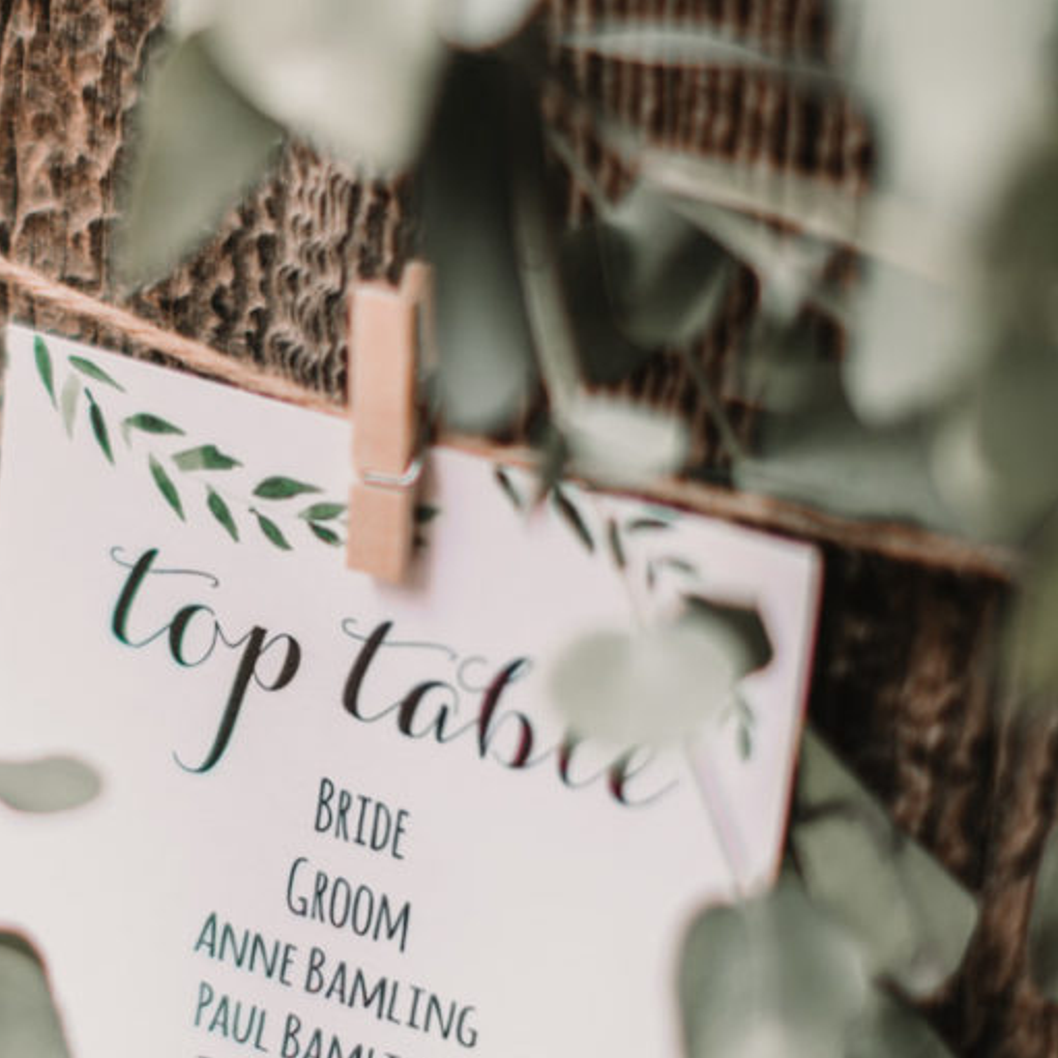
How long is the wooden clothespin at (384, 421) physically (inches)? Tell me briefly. 1.4 in or so.
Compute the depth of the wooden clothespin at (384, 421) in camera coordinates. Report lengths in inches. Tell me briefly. Depth: 13.3 in.
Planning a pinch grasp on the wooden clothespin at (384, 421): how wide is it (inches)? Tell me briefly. 0.3 in
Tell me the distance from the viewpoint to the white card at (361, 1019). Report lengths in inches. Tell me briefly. Approximately 14.2 in.
